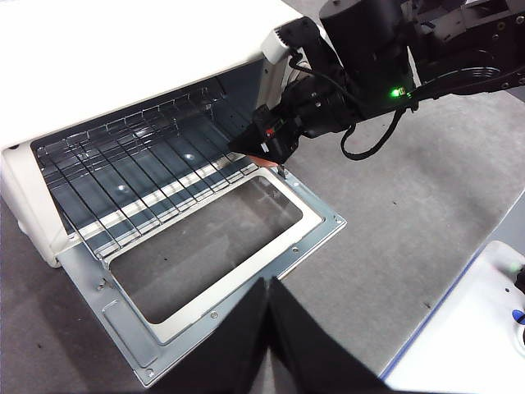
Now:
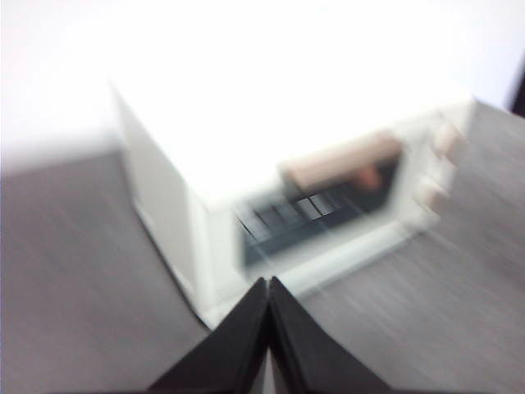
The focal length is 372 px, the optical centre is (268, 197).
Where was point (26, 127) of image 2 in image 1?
out of view
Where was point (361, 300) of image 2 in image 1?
[220, 222]
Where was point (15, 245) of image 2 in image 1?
out of view
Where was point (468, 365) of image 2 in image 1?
[304, 270]
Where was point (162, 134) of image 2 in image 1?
out of view
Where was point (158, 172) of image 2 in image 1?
out of view
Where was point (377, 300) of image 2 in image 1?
[235, 220]
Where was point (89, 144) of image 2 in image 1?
out of view
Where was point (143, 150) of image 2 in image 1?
out of view
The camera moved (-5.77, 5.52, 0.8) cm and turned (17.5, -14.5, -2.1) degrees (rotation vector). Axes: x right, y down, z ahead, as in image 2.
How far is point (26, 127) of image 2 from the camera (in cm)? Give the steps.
Match in image 1: out of view, so can't triangulate
Estimated depth ≈ 61.3 cm
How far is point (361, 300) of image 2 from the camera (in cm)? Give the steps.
Match in image 1: (220, 222)
Lens distortion: small
Without the rotation = (220, 222) rotated by (-17.5, 14.5, 2.1) degrees = (312, 343)
Shift in x = 312 - 361 = -49 px
Pixels from centre = 312 - 268 = 44 px
Depth = (focal length × move right - pixels from centre × move ahead) / shift = (372 × (-5.77) - 44 × 0.8) / (-49) = (-2146.44 - 35.2) / (-49) = -2181.64 / (-49) = 44.5 cm
